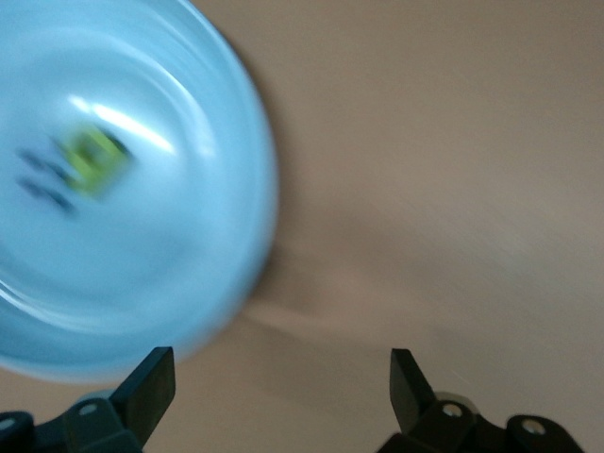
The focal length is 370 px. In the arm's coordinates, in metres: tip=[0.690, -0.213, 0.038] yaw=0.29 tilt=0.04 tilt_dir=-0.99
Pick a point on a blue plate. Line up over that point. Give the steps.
Blue plate: at (133, 266)
Going straight down, the gripper lands at: (286, 332)
Error right in the image ≈ -0.081 m
Error up in the image ≈ 0.041 m
Image right, in the arm's axes = (cos(yaw), sin(yaw)) = (cos(0.29), sin(0.29)) = (0.958, 0.286)
Image up, in the arm's axes = (-sin(yaw), cos(yaw)) = (-0.286, 0.958)
Move = error right * image right + error up * image up = -0.081 * (0.958, 0.286) + 0.041 * (-0.286, 0.958) = (-0.089, 0.016) m
New position = tip + move = (0.690, -0.213) + (-0.089, 0.016) = (0.601, -0.197) m
Distance to move = sqrt((-0.089)^2 + 0.016^2) = 0.090 m
Already lined up (within 0.02 m)? 0.090 >= 0.02, so no
